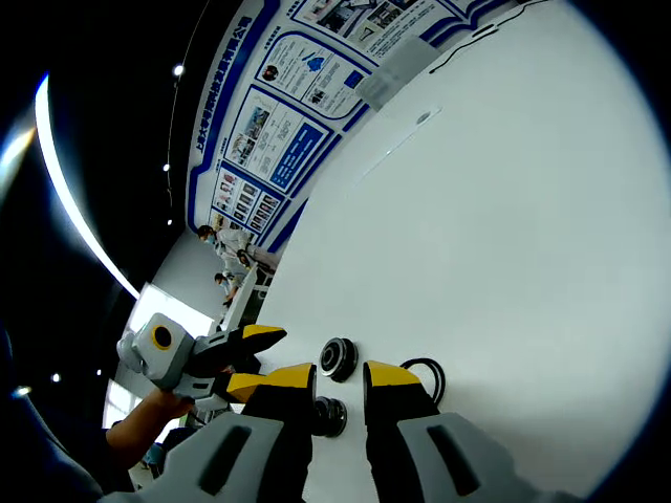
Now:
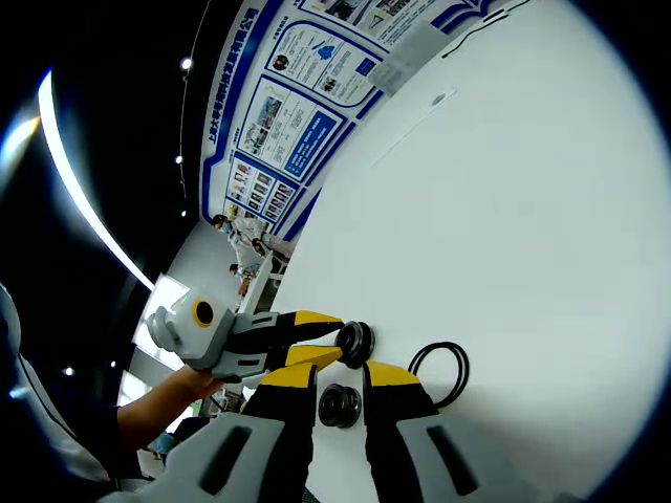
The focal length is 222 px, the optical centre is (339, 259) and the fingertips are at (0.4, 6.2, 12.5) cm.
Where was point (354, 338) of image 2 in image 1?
[338, 354]
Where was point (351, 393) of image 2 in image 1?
[337, 405]
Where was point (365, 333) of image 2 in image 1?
[349, 349]
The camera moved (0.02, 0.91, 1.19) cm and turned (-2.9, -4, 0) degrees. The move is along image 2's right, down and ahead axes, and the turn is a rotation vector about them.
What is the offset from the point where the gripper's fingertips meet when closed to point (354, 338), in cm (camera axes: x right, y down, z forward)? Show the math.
Same point in image 1: (338, 354)
Lens distortion: small
Without the rotation = (338, 354) rotated by (2.9, 4, 0) degrees = (353, 341)
Parallax in y = 341 - 338 = 3 px, too small to triangulate
Estimated depth: about 18.7 cm
Right of the camera: about 1.3 cm
Down from the camera: about 7.0 cm
Offset = (right, down, depth) - fingertips = (1.3, 7.0, 18.7) - (0.4, 6.2, 12.5) = (0.9, 0.8, 6.2) cm
Is that point where the fingertips would close? no
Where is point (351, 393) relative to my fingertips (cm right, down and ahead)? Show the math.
Same point in image 1: (337, 405)
Lens distortion: too large to triangulate
Estimated depth: about 16.2 cm
Right of the camera: about 1.0 cm
Down from the camera: about 11.2 cm
Offset = (right, down, depth) - fingertips = (1.0, 11.2, 16.2) - (0.4, 6.2, 12.5) = (0.6, 5.0, 3.7) cm
Is that point where the fingertips would close? no
